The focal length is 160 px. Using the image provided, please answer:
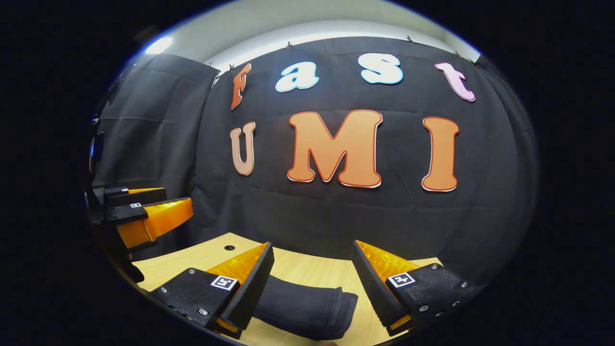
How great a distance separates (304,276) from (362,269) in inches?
7.74

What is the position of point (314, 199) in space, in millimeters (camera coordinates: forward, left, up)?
(287, -13, -48)

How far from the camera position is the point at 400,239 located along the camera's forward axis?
8.98 inches

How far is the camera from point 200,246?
308mm

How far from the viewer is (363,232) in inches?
10.09

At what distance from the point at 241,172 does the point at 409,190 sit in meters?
0.38

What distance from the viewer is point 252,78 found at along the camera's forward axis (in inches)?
13.99

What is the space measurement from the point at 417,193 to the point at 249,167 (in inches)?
14.48

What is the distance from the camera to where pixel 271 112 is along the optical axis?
324 mm

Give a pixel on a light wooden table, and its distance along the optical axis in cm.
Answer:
(312,269), 25.9 cm

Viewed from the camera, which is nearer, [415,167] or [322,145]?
[415,167]

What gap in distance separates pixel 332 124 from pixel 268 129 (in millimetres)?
149

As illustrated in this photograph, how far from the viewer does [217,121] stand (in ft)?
1.46

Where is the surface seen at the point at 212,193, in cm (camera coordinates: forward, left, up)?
(48.2, 35.0, -6.9)

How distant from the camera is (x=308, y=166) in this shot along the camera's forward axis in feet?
0.93

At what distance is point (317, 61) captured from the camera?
0.874 ft

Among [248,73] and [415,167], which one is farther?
[248,73]
